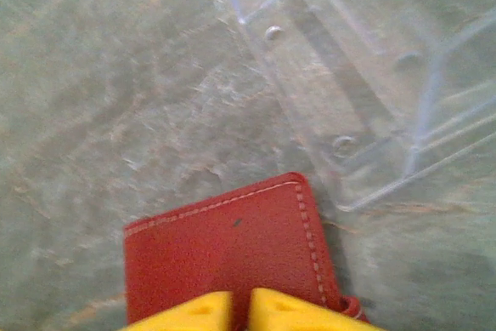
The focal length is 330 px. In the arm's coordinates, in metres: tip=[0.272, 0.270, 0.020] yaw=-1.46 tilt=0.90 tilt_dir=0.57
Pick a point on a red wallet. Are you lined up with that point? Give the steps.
Red wallet: at (224, 240)
Where the gripper would land, going straight down: (245, 306)
Gap right in the picture ≈ -0.009 m
Gap up in the picture ≈ 0.019 m
Picture right, in the arm's axes = (cos(yaw), sin(yaw)) = (cos(-1.46), sin(-1.46)) = (0.111, -0.994)
Picture up, in the arm's axes = (-sin(yaw), cos(yaw)) = (0.994, 0.111)
Move = gap right · picture right + gap up · picture up = -0.009 · (0.111, -0.994) + 0.019 · (0.994, 0.111) = (0.018, 0.011) m
Goal = tip + move = (0.272, 0.270) + (0.018, 0.011) = (0.290, 0.281) m
Distance to move = √(0.018² + 0.011²) = 0.021 m
Lined up (within 0.02 m)? 0.021 ≥ 0.02, so no
